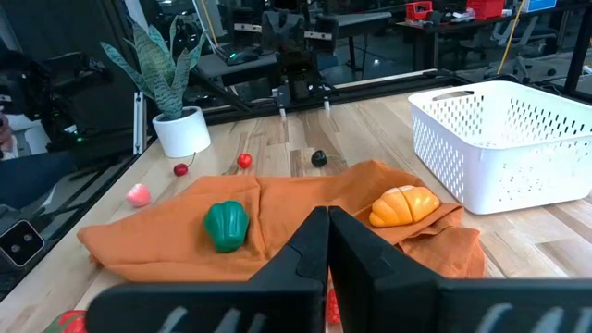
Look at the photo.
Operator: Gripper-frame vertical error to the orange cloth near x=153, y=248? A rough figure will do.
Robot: 5 in down
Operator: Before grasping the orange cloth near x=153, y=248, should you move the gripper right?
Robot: no
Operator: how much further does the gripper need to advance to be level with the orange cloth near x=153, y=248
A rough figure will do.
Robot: 7 in
